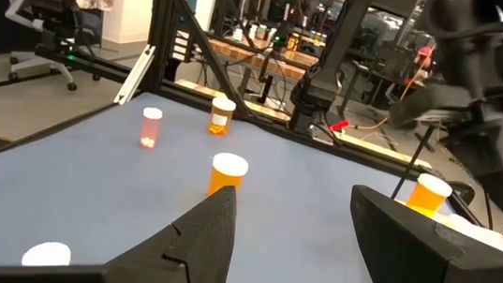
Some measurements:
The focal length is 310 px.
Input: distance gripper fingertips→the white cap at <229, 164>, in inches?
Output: 11.4 inches.
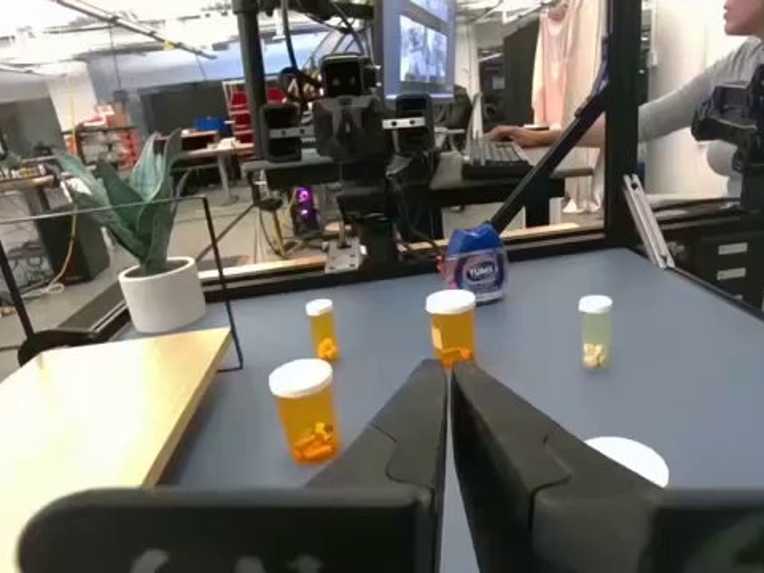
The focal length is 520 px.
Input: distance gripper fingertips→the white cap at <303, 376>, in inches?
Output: 9.3 inches.
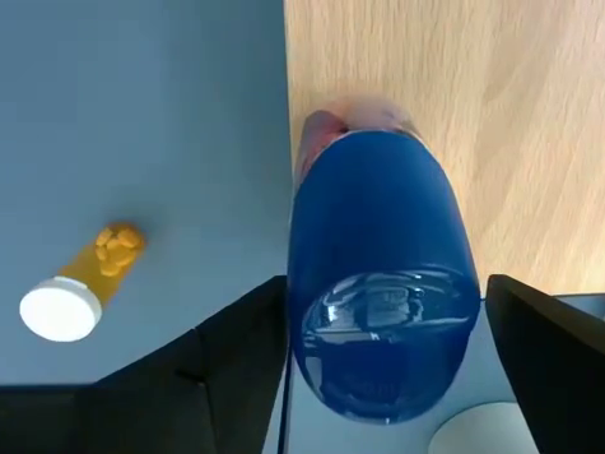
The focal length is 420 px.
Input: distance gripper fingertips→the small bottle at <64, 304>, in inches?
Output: 5.4 inches.
